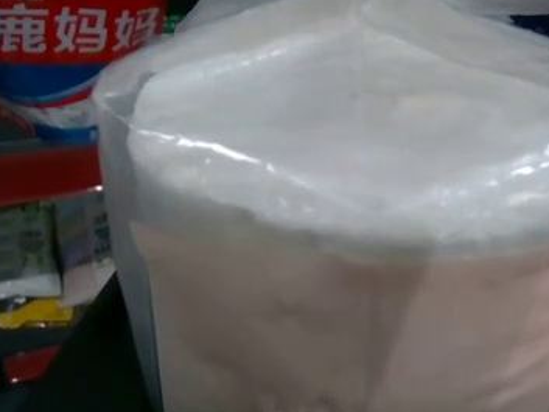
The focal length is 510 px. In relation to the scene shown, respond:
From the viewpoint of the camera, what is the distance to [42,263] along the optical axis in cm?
72.1

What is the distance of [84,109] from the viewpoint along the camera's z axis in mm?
373

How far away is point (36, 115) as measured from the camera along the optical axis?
0.38m

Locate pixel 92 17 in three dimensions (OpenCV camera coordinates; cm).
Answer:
(-11.4, -11.8, 33.0)

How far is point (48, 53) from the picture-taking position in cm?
33.7

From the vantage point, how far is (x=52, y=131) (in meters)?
0.39

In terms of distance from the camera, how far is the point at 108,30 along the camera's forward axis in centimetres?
33.8

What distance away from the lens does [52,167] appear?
0.40 meters

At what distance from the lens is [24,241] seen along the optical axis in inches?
28.65

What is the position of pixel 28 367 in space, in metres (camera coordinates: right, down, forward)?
(-0.327, 0.216, 0.710)

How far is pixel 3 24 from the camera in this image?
1.045 feet

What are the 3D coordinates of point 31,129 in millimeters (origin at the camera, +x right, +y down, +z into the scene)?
(-179, -56, 391)
